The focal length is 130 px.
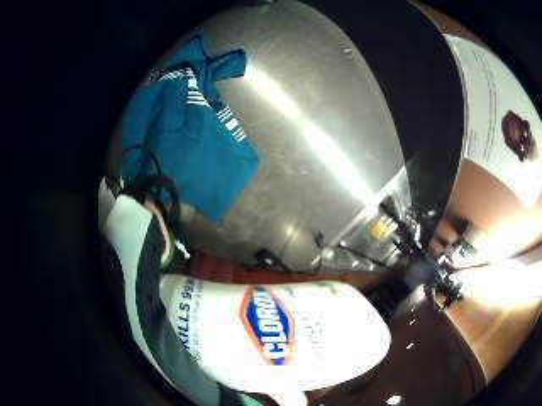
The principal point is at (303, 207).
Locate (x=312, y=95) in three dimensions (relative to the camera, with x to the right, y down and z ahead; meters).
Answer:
(0.019, -0.228, 0.204)

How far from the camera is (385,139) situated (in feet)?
1.01

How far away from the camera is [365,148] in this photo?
0.30 m

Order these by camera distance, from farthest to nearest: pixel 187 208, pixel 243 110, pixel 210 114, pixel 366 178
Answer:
pixel 366 178 > pixel 187 208 > pixel 243 110 > pixel 210 114

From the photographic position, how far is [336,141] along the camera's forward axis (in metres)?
0.28

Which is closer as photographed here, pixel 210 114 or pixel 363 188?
pixel 210 114

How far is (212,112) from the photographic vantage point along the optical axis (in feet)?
0.47

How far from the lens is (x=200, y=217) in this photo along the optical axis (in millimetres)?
266

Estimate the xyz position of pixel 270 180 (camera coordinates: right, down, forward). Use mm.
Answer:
(-74, -61, 280)

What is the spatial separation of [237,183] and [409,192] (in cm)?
70.2

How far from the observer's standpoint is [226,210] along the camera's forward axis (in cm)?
26.8

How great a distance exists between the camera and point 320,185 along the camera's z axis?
1.079 feet

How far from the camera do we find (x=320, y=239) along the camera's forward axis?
0.44m

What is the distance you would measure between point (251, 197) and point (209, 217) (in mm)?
118

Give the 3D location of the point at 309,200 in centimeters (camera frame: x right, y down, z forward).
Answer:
(1.6, -1.9, 34.4)

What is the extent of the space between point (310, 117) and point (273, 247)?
1.241 feet

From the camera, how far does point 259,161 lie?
0.802 ft

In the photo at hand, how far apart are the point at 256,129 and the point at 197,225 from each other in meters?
0.28

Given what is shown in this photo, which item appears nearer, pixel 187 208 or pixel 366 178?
pixel 187 208

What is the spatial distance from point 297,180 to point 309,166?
4.2 cm

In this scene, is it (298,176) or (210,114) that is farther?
(298,176)

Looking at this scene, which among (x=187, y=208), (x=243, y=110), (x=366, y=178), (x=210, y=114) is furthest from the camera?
(x=366, y=178)

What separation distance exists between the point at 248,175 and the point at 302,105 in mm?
179
